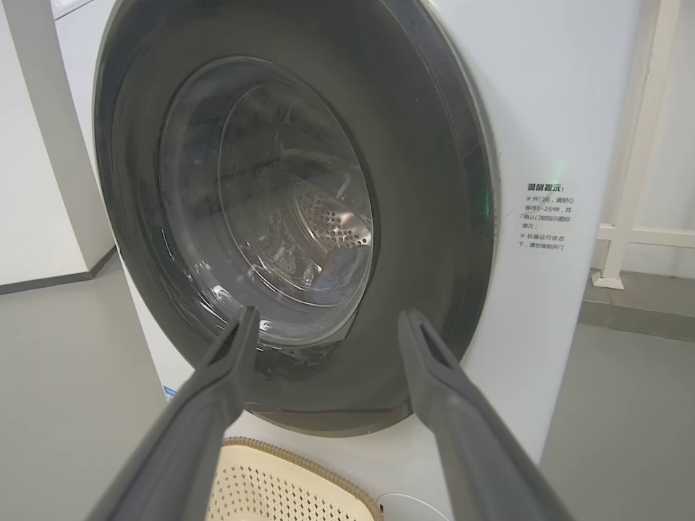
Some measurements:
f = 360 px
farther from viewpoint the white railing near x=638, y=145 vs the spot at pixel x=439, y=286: white railing near x=638, y=145
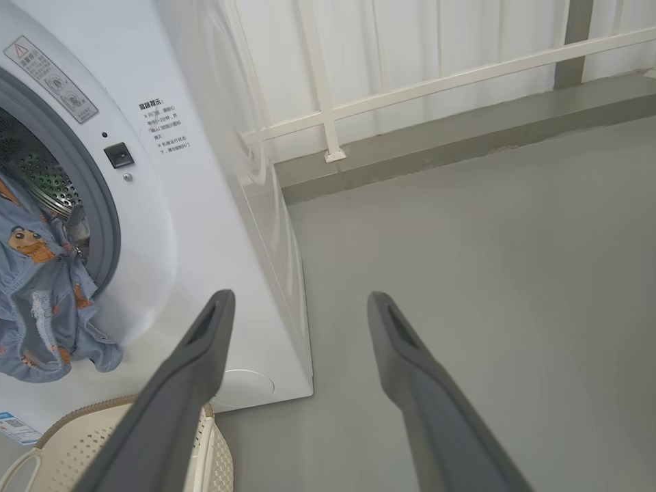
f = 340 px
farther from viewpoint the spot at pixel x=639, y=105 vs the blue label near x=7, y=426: spot at pixel x=639, y=105
